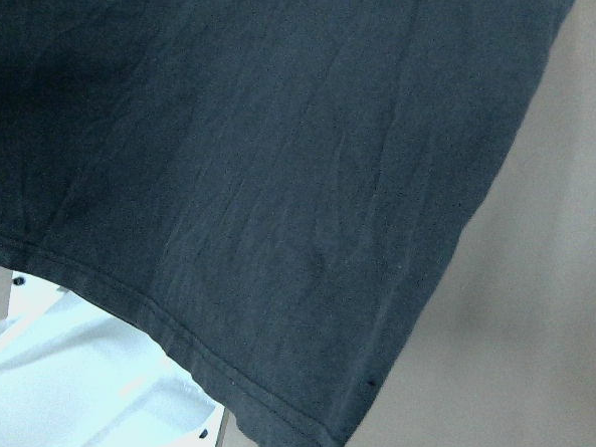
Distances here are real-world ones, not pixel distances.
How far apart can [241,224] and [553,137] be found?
0.742 ft

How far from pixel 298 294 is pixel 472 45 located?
0.706 ft

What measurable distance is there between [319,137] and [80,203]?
0.568ft

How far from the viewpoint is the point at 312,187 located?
322 millimetres

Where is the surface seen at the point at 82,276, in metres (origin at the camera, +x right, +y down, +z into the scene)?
(-0.145, 0.036, 0.311)

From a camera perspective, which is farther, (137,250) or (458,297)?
(458,297)

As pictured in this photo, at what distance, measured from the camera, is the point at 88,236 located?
319 millimetres

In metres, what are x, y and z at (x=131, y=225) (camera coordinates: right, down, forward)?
(-0.116, 0.001, 0.323)

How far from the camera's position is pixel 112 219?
0.323m

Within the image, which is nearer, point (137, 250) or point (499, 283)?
point (137, 250)

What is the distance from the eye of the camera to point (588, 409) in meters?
0.339

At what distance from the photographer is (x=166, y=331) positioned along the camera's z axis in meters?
0.302

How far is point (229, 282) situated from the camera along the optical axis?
0.309m

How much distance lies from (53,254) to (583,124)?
1.227 ft

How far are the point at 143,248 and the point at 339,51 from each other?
0.196m

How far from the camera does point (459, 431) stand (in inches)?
14.32

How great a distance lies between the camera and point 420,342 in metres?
0.362

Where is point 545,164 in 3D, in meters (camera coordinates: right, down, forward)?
(0.174, -0.042, 0.329)

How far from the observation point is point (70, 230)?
31.9 cm

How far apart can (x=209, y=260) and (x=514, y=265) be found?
21.9 cm
